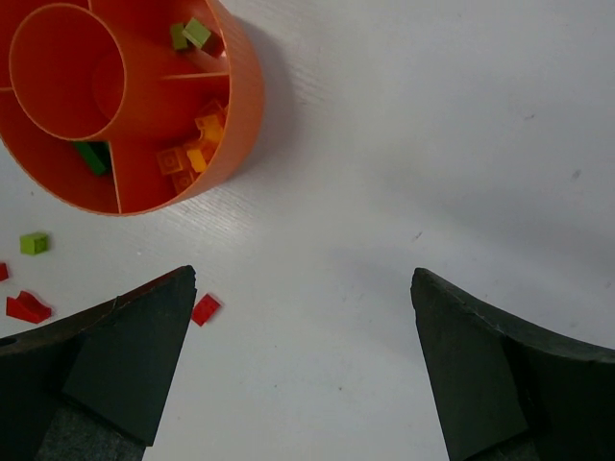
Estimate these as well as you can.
The red lego at (206, 307) would vanish from the frame earliest under a pan in which direction, left or right?
Answer:
right
If the image were flipped horizontally, which would be further left, the red lego at (206, 307) or the green brick at (33, 244)?
Answer:
the red lego
Which gripper side, right or left, should face away from the green brick at (33, 244) for a sideways push, as the camera sees it?
Answer:
right
